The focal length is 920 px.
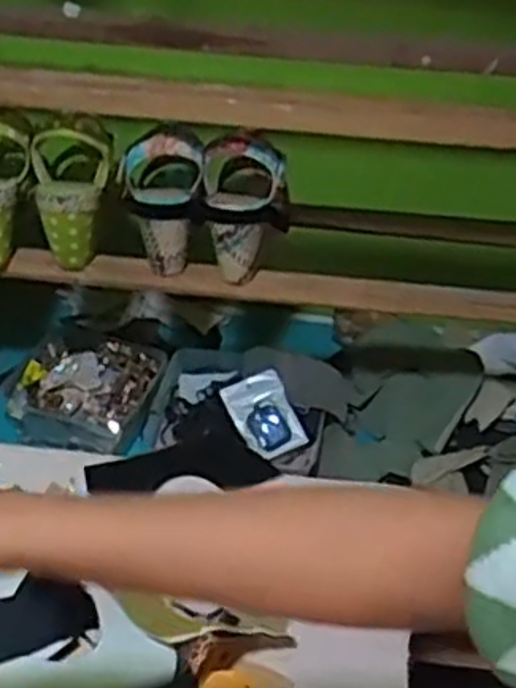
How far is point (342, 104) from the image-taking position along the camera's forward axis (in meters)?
0.836

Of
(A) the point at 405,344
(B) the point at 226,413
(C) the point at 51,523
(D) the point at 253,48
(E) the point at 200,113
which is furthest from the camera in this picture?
(A) the point at 405,344

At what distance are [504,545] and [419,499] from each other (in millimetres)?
56

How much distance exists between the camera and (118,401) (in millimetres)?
1086

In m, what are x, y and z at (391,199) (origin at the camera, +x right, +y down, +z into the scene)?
(0.153, -0.164, 1.063)

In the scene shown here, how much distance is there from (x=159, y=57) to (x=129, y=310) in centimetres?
39.9

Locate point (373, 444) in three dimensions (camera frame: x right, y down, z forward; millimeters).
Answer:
(142, 123, 1113)

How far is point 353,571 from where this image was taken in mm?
398

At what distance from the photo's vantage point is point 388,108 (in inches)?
32.57

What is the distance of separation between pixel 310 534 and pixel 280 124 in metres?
0.545

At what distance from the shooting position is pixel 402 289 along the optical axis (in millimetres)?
953

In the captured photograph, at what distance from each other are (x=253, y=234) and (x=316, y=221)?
21.8cm

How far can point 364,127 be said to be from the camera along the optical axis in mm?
855

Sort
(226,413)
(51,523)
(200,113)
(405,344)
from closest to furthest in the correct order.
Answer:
(51,523) < (200,113) < (226,413) < (405,344)

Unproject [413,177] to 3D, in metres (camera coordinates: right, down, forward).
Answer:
(0.170, -0.181, 1.016)

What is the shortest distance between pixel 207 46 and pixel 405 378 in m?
0.458

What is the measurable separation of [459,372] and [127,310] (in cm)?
46.7

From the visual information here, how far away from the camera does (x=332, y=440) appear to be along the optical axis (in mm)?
1094

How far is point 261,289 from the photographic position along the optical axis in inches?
38.33

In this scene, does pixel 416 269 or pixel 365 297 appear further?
pixel 416 269

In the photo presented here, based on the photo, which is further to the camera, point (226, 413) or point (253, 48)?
point (226, 413)

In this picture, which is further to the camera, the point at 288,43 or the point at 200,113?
the point at 288,43

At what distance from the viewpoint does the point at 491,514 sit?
371 mm
